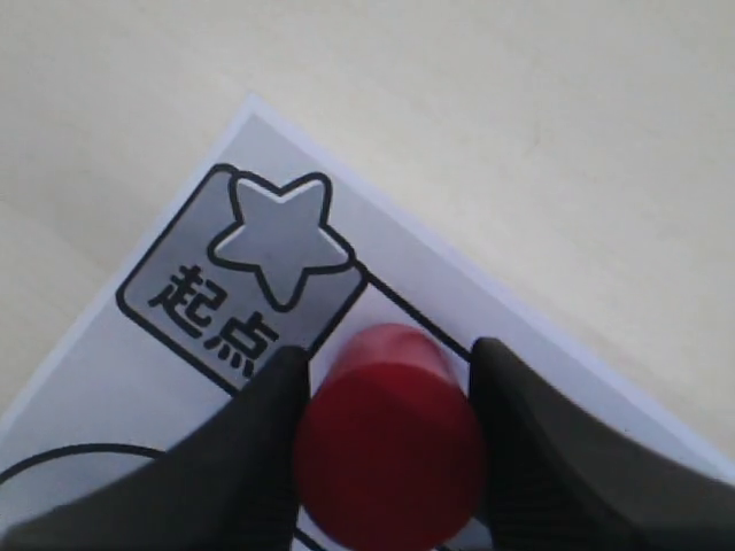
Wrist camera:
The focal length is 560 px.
estimated depth of the point at (729, 164)	6.0 inches
the point at (57, 250) depth value	6.1 inches
the point at (664, 124) camera distance	6.0 inches
estimated depth of the point at (116, 187)	6.1 inches
the point at (626, 311) depth estimate	6.0 inches
depth of the point at (467, 68)	6.0 inches
